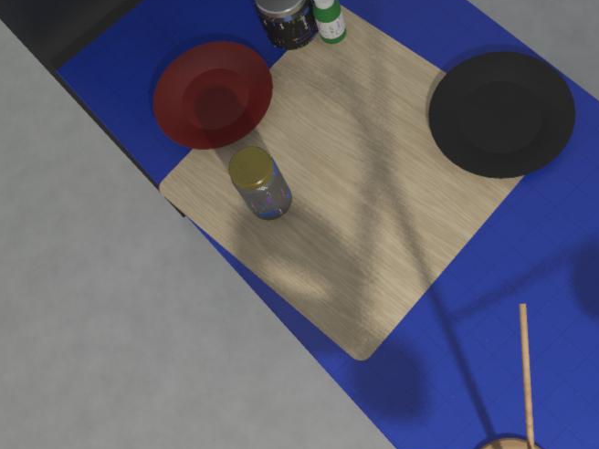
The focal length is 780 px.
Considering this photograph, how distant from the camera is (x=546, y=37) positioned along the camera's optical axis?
2.045 m

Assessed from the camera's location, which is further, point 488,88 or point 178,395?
point 178,395

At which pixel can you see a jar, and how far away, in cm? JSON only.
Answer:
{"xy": [260, 182], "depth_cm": 106.2}

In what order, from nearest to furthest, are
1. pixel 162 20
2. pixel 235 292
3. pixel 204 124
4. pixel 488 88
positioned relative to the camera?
pixel 488 88 → pixel 204 124 → pixel 162 20 → pixel 235 292

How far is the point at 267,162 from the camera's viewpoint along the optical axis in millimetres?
1068

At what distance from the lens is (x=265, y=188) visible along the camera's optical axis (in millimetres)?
1077

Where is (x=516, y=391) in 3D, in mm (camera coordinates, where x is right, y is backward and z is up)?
(284, -1015, -220)

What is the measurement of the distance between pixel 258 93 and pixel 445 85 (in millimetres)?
293

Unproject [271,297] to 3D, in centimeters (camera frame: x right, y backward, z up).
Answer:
(-4.0, -113.3, -10.6)

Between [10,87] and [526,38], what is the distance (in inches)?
58.20

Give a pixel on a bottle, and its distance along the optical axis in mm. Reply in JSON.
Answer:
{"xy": [329, 18], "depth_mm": 1205}

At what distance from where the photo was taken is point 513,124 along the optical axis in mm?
1147

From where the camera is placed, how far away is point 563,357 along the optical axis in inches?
40.10

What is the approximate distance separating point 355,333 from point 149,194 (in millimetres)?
1158

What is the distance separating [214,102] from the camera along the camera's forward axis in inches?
49.88

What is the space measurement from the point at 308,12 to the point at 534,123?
0.386 m

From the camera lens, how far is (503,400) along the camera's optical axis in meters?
1.015

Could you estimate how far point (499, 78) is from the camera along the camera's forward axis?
1.178m

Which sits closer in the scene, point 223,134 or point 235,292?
point 223,134

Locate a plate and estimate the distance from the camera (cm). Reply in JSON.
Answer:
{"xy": [213, 95], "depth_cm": 127.2}
